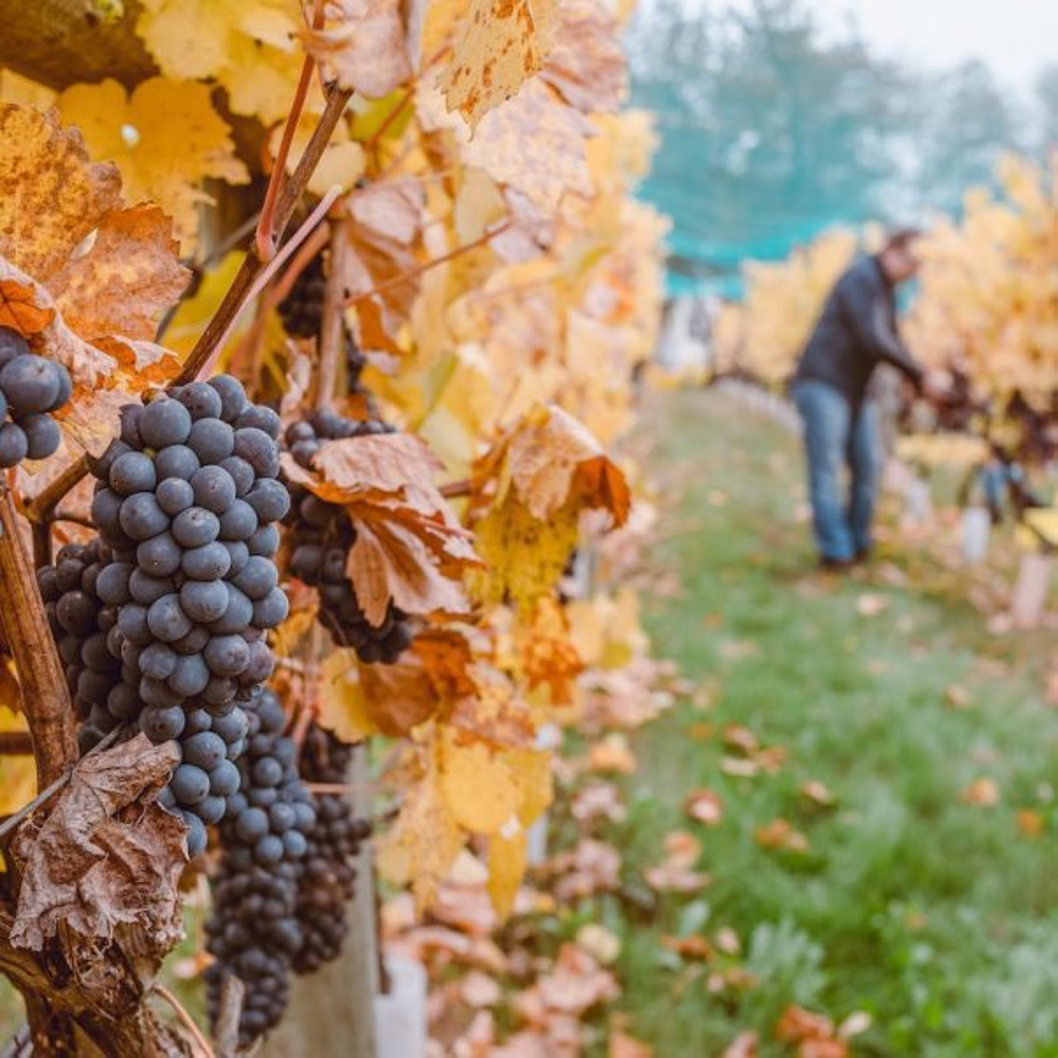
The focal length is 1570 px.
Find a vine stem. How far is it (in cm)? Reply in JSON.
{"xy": [280, 227], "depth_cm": 59.2}
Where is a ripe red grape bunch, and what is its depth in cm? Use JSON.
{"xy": [190, 580], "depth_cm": 55.0}
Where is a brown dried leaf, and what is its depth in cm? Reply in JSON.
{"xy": [106, 853], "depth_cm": 56.5}
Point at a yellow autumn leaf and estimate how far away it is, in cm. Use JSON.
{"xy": [157, 143], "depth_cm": 80.1}
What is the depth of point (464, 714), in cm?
88.1
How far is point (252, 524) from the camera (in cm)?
55.6
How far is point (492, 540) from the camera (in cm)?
86.4
